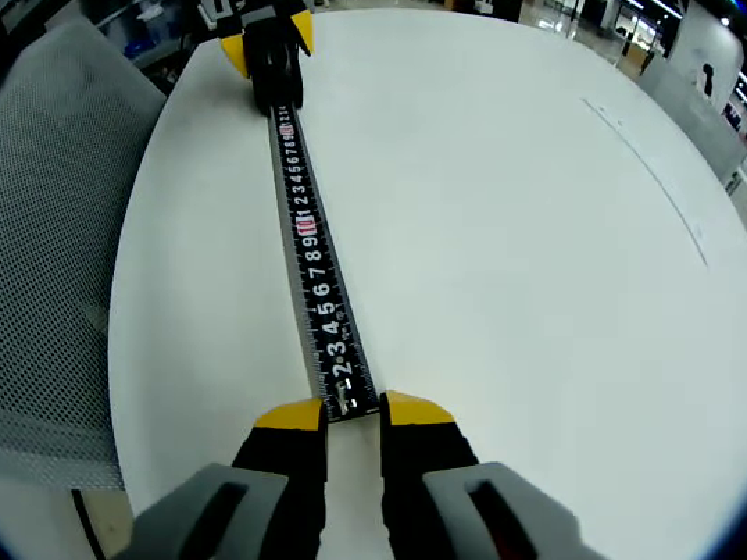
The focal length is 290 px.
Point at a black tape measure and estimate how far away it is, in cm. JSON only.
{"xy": [331, 342], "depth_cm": 12.7}
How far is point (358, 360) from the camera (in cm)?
12.0
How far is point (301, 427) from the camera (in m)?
0.08
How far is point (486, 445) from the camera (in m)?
0.11
